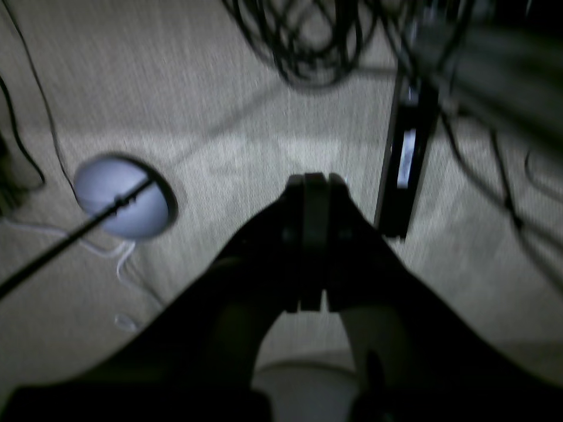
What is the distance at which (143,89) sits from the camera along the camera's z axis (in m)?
0.440

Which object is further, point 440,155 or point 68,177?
point 68,177

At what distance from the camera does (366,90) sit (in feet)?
1.220

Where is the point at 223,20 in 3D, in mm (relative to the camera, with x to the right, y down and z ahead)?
(-64, -215, 370)

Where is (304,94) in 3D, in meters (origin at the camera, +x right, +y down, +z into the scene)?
(0.030, -0.143, 0.392)

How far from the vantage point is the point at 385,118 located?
15.06 inches

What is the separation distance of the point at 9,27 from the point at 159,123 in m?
0.211

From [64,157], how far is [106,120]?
11.5cm

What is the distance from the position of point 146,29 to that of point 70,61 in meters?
0.124

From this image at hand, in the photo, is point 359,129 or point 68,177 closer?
point 359,129

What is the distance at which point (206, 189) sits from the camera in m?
0.499

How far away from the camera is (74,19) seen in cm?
41.3

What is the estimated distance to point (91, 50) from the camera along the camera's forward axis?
428 millimetres

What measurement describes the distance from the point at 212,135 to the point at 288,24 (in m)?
0.172

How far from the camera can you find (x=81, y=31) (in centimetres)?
41.8

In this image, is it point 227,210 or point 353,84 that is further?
point 227,210

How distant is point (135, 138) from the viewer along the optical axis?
0.482 meters

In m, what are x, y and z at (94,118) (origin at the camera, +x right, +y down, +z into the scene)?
(-0.260, -0.130, 0.480)

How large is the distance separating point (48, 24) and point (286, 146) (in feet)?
1.070

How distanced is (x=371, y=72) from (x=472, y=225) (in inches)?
10.21

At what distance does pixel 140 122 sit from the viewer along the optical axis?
467 millimetres
